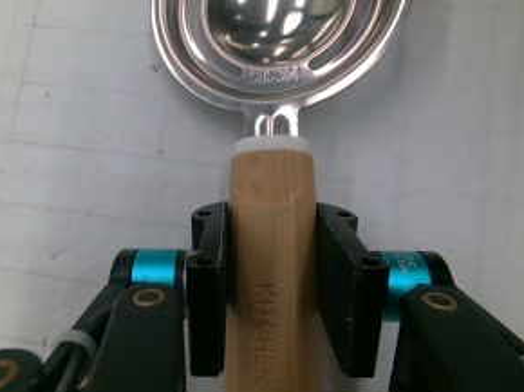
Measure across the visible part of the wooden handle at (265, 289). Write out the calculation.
True span ~ 1.7 cm
Edge pixels: (237, 289), (315, 289)
Apparent span = 315 - 237 = 78 px
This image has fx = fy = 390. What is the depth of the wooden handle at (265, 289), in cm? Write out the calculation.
Distance from the camera = focal length * true span / apparent span = 390 * 1.7 / 78 = 8.5 cm
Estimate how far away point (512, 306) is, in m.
0.10
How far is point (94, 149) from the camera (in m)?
0.12
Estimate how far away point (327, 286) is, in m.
0.08
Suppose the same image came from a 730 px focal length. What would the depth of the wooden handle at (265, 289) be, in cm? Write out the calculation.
Distance from the camera = focal length * true span / apparent span = 730 * 1.7 / 78 = 15.9 cm
